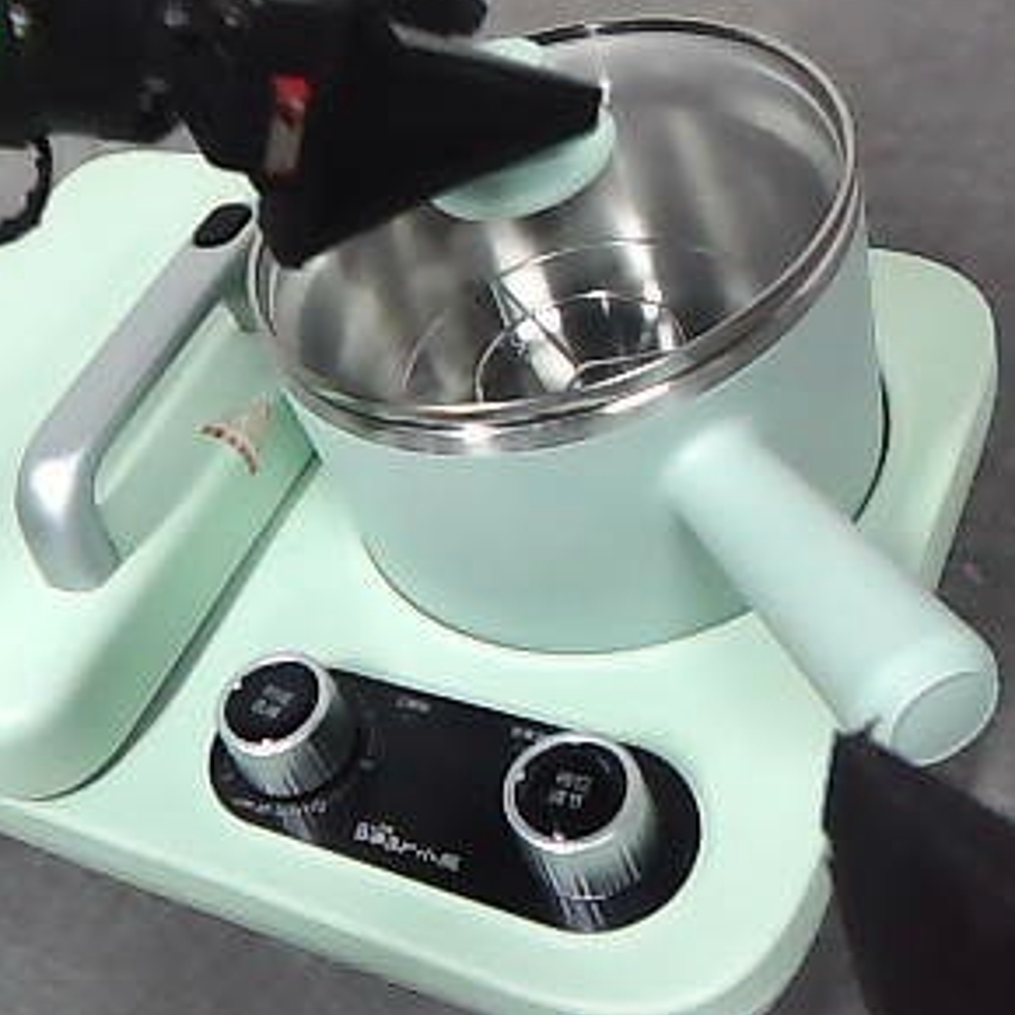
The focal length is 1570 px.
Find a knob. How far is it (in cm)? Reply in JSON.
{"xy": [285, 719], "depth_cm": 40.9}
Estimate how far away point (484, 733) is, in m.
0.404
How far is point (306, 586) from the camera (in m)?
0.464
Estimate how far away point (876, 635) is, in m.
0.310
